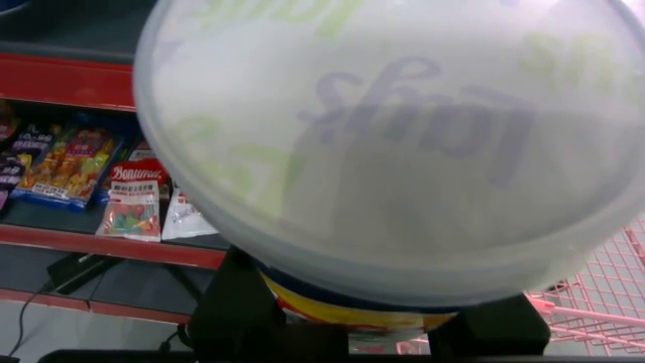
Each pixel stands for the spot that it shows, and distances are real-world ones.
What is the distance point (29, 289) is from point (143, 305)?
34.3cm

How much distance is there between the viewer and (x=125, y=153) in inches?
28.63

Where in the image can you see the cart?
(595, 303)

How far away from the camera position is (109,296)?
971 millimetres

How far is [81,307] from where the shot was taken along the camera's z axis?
99.4cm

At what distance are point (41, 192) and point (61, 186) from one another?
0.04 meters

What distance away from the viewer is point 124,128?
75.4 centimetres

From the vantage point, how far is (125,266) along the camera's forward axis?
101.3 cm

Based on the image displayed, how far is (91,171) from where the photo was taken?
68.8 centimetres

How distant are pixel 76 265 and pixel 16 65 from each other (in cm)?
90.1

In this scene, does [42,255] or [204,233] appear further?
[42,255]

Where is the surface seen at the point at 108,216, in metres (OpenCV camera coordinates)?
(-0.418, 0.067, 0.649)

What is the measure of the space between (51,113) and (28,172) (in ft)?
0.58

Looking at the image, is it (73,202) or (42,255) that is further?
(42,255)

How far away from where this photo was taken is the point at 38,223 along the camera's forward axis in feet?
2.14

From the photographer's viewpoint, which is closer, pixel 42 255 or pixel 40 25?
pixel 40 25

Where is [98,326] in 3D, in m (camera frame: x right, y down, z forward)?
(-0.688, 0.446, 1.020)

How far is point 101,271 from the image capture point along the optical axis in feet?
3.29
